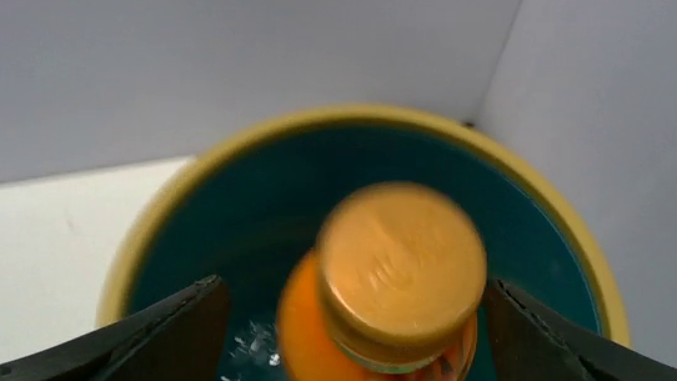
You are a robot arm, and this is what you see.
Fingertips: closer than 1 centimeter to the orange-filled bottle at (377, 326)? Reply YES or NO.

NO

